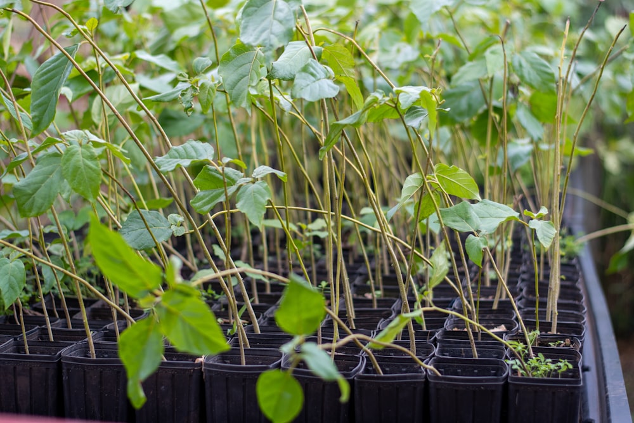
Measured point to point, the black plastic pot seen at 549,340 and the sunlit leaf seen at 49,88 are 54 centimetres apart.
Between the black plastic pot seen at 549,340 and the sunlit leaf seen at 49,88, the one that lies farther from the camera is the black plastic pot.
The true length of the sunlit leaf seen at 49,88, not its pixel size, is 8 centimetres.
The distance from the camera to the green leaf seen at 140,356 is 65 centimetres.
